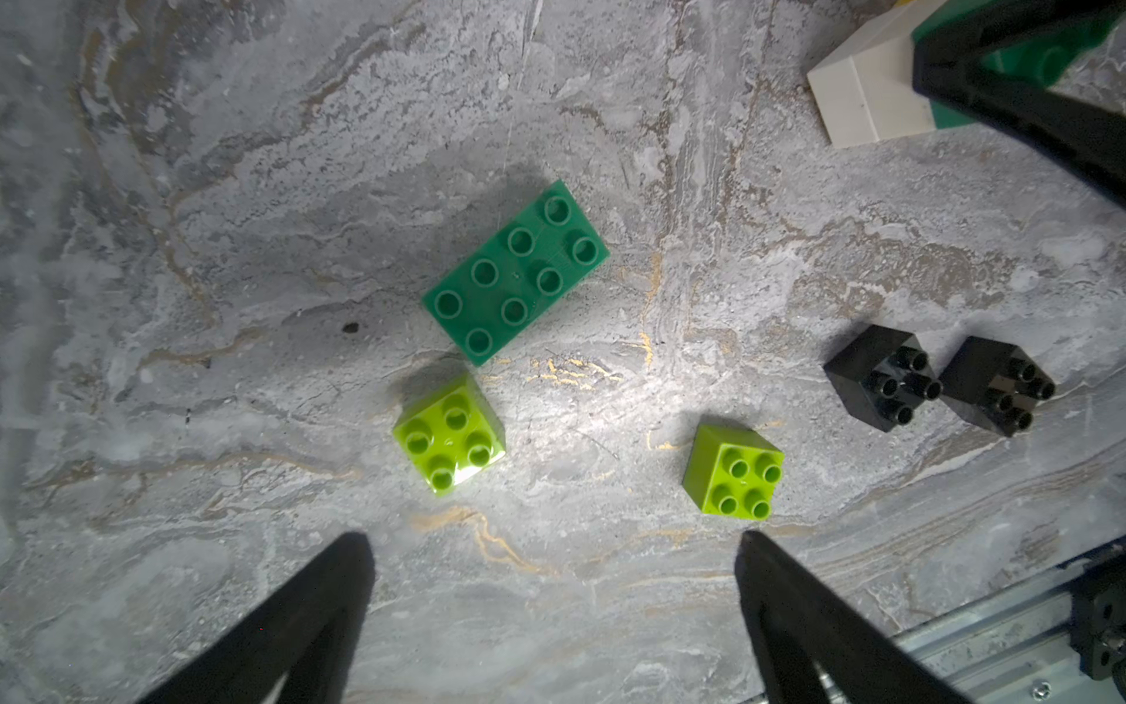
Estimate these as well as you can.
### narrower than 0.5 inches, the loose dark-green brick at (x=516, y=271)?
no

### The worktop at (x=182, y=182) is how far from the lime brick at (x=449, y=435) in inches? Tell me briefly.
About 4.7 inches, straight-line.

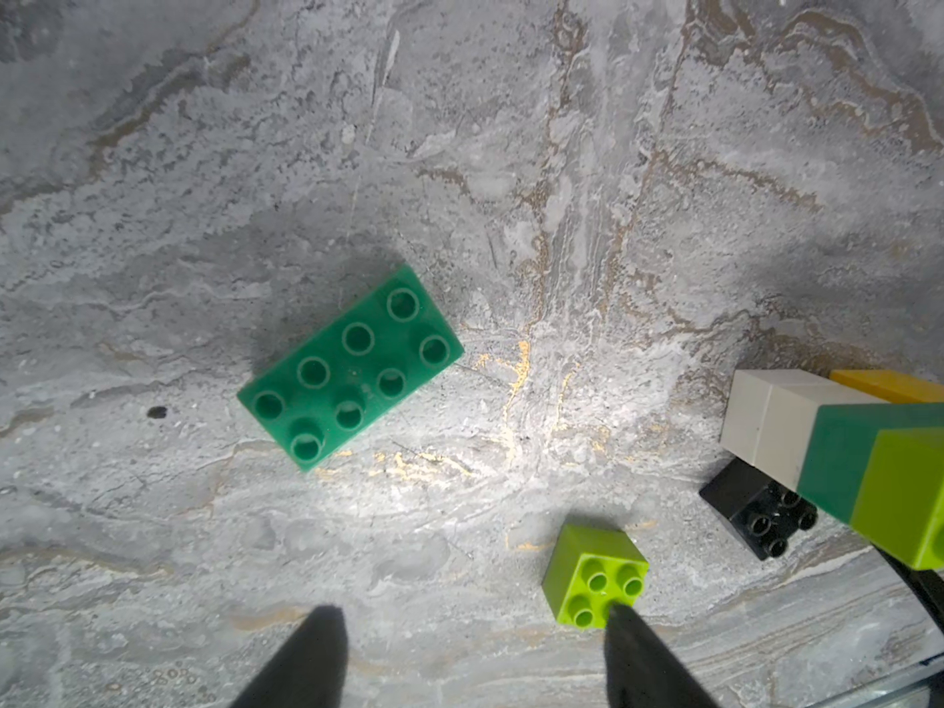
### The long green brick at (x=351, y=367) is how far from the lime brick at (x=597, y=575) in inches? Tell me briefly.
About 4.7 inches, straight-line.

